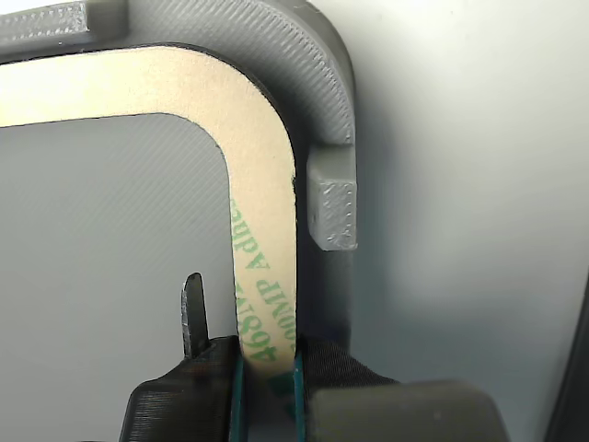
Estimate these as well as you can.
the spot at pixel (322, 116) depth (from camera) ... 12.0 cm
camera depth of the holder at (323, 83) ... 11.7 cm
camera range to the spot at pixel (420, 201) ... 17.8 cm
range the spot at pixel (420, 201) to the holder at (323, 83) ... 7.0 cm
Euclidean distance the spot at pixel (511, 53) to the spot at pixel (375, 100) ... 4.1 cm
